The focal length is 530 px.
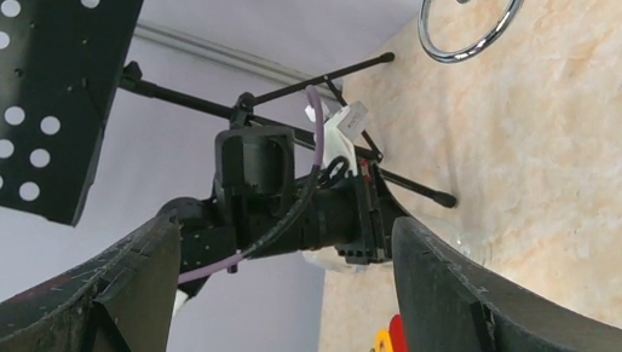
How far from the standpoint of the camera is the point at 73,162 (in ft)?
2.113

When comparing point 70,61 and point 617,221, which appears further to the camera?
point 70,61

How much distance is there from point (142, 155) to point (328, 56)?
0.413 m

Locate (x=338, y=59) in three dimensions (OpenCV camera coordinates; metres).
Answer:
(0.055, -0.237, 1.060)

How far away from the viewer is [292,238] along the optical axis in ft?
1.547

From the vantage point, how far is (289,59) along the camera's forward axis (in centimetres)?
107.7

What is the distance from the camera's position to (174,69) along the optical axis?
101.7 centimetres

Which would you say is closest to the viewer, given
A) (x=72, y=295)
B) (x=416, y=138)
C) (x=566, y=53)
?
(x=72, y=295)

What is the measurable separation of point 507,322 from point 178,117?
96.8 cm

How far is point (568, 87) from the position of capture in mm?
569

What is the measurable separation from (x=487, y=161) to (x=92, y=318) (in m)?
0.628

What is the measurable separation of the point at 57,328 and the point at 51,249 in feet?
2.848

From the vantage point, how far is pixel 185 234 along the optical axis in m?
0.431

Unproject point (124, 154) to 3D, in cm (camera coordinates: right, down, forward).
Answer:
(-33.8, -3.9, 93.3)

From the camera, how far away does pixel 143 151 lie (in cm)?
94.8

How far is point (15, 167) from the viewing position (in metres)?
0.627

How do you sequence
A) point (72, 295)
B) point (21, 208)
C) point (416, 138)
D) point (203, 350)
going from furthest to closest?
1. point (203, 350)
2. point (416, 138)
3. point (21, 208)
4. point (72, 295)

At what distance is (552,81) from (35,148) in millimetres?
618

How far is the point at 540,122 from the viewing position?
1.945ft

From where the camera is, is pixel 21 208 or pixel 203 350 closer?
pixel 21 208

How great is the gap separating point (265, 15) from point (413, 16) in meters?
0.266

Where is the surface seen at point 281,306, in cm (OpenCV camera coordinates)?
(-5.6, 24.4, 99.0)

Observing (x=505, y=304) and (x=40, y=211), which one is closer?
(x=505, y=304)
